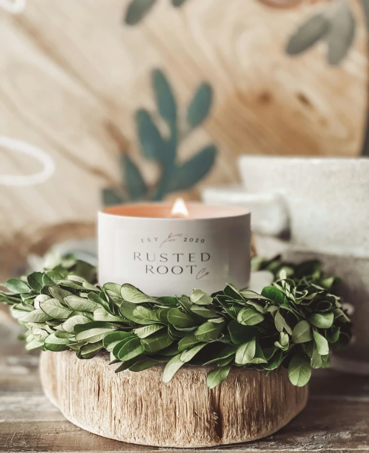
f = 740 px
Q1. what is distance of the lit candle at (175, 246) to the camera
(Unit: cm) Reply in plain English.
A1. From the lens, the lit candle at (175, 246) is about 41.7 centimeters away.

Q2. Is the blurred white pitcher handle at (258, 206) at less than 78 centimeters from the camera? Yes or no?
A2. yes

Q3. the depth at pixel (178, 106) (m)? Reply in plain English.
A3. Relative to the camera, pixel (178, 106) sits at a depth of 0.640 meters.

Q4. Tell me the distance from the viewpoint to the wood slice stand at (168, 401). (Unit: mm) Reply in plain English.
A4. In this image, the depth of the wood slice stand at (168, 401) is roughly 400 millimeters.

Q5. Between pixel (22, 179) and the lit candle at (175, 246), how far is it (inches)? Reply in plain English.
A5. The actual distance between the lit candle at (175, 246) and pixel (22, 179) is close to 10.4 inches.

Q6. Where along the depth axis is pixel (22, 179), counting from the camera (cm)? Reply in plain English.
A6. Pixel (22, 179) has a depth from the camera of 63.8 centimeters.

